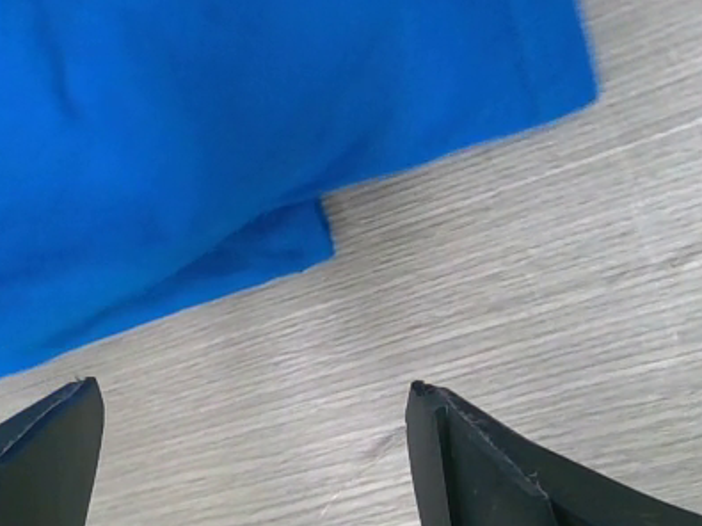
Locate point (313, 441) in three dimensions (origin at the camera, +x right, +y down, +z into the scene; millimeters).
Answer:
(-13, 63, 242)

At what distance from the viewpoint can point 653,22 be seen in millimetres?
206

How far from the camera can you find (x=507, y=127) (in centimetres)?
21.3

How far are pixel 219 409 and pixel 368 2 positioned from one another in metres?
0.141

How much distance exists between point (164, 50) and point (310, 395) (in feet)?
0.396

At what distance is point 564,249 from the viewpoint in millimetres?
221

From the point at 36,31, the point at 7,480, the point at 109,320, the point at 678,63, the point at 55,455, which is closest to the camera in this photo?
the point at 7,480

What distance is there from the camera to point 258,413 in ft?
0.795

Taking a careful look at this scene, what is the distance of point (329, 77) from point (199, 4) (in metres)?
0.039

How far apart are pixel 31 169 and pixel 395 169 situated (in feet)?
0.361

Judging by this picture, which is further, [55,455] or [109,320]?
[109,320]

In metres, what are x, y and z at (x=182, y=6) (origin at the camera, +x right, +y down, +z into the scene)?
(-0.045, -0.067, 0.184)

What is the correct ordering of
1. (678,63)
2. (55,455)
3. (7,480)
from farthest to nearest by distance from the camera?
(678,63) → (55,455) → (7,480)

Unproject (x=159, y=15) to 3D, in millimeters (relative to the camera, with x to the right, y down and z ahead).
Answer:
(-51, -65, 184)

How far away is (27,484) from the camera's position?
98mm

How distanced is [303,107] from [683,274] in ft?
0.404

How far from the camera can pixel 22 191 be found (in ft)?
0.671

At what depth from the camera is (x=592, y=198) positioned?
217 millimetres

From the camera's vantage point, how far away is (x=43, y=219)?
20.9 centimetres

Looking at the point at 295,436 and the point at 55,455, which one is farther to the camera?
the point at 295,436

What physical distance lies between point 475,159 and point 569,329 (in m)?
0.061

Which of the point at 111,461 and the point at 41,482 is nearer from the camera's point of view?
the point at 41,482

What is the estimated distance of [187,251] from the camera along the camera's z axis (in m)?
0.224
